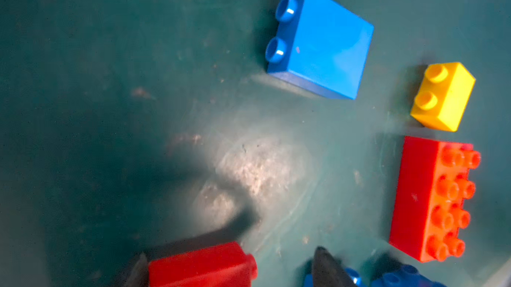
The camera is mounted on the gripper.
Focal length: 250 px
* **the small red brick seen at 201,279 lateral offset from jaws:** Left 9mm.
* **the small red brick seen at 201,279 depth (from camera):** 89mm.
